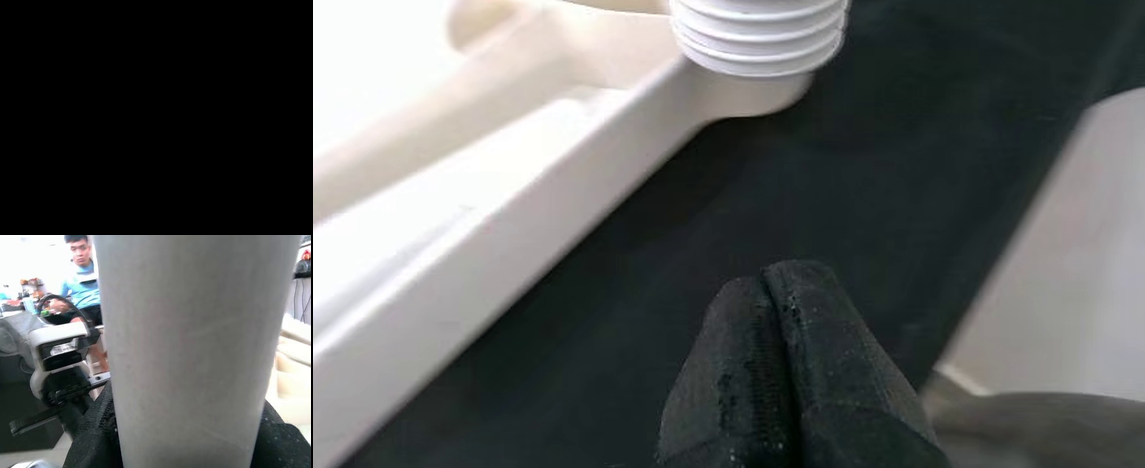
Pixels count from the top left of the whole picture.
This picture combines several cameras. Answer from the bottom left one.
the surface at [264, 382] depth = 6 centimetres
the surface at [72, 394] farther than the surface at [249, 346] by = 16 centimetres
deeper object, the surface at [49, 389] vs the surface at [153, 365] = the surface at [49, 389]
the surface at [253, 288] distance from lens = 5 centimetres
